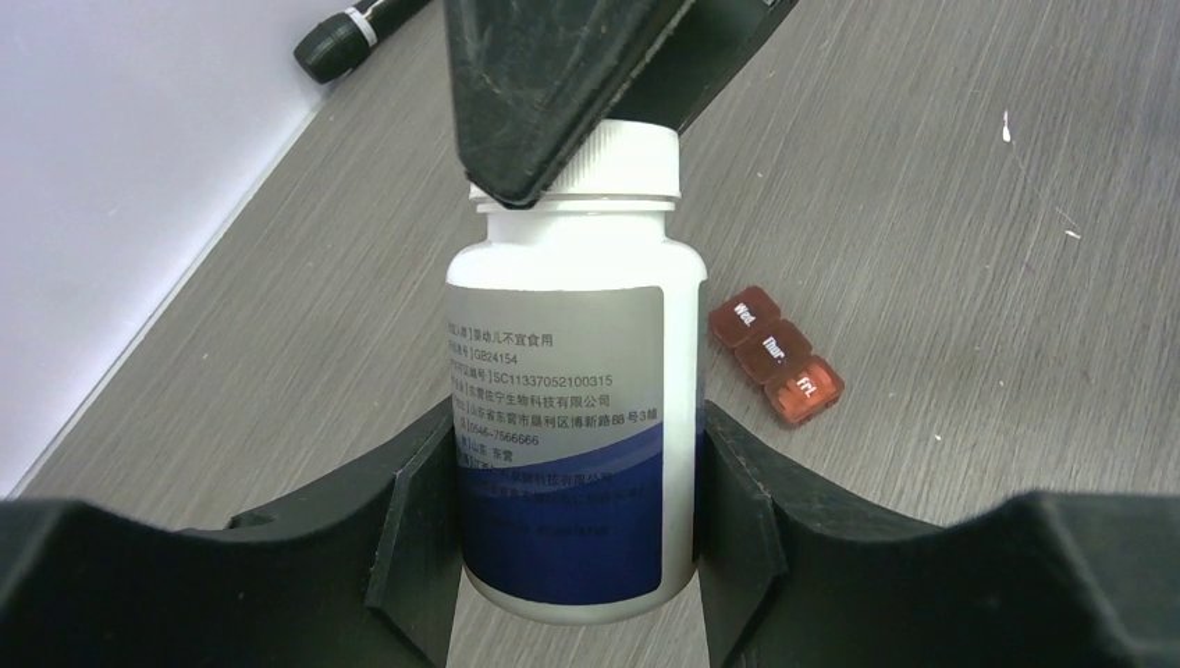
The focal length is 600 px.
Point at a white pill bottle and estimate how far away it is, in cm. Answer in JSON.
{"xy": [575, 316], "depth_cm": 9.6}
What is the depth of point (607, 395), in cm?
9.9
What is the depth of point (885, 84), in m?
0.442
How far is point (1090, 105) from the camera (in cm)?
40.0
